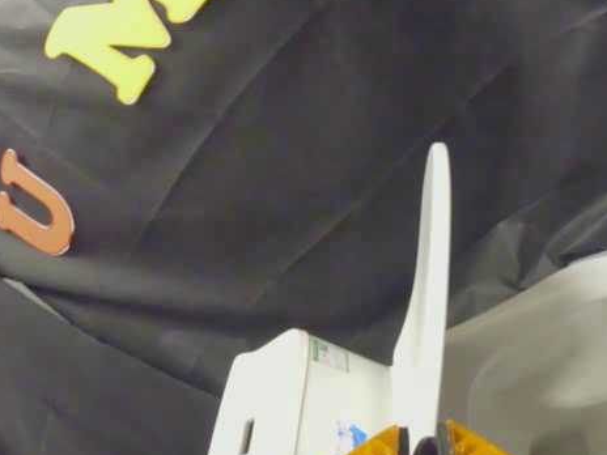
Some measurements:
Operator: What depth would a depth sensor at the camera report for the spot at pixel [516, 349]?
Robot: 19.3 in
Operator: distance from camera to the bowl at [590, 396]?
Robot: 19.1 in
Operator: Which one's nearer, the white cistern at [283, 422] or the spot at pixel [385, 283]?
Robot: the white cistern at [283, 422]
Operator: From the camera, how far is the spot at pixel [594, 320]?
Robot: 16.8 in
